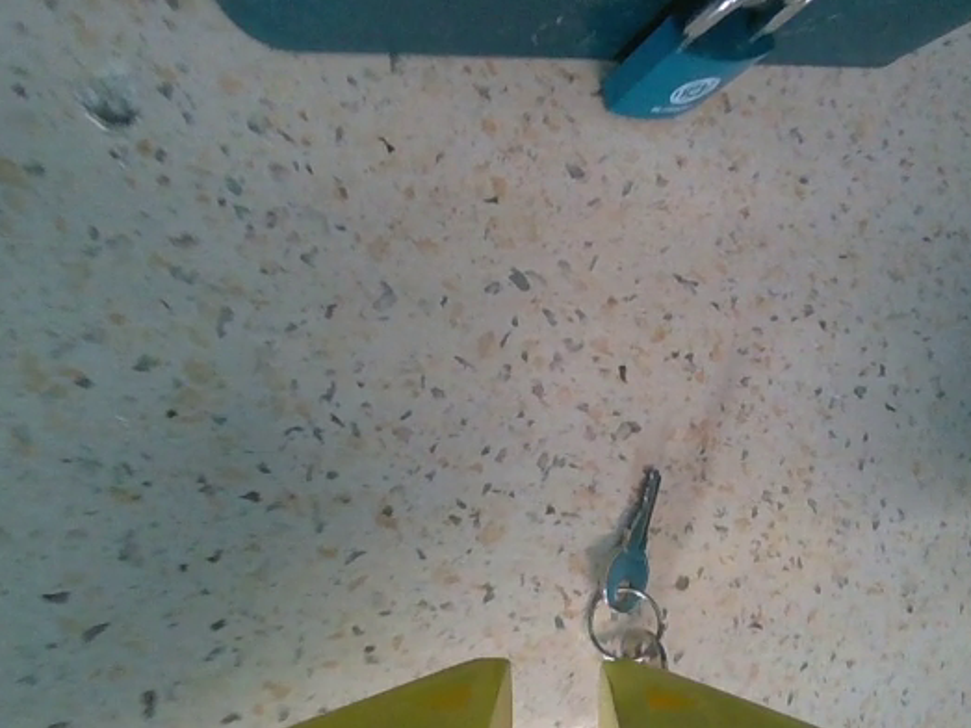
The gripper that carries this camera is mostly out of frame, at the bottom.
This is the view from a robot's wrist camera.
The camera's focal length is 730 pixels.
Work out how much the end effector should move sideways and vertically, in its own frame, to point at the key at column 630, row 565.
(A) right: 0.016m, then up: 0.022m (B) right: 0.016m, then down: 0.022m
(B)
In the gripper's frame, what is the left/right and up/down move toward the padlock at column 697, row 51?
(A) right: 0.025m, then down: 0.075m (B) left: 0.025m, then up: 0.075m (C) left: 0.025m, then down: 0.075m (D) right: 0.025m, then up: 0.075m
(D)
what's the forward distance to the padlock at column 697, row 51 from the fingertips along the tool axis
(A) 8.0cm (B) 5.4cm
(A)
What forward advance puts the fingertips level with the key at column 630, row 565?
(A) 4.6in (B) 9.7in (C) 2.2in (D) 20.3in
(C)
